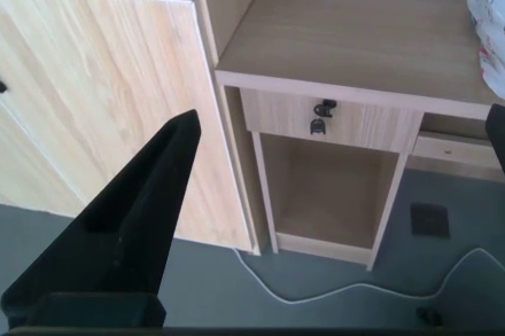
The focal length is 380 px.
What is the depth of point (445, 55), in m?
0.59
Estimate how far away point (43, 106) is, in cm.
68.5
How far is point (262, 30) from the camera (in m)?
0.62
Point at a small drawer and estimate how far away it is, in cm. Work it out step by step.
Location: (364, 125)
Edge pixels: (243, 109), (417, 133)
Size in pixels = sqrt((417 - 243)**2 + (133 - 109)**2) = 176 px
Real size ~ 28.5 cm
Distance from the camera = focal length * real size / size in pixels = 380 * 28.5 / 176 = 61.5 cm
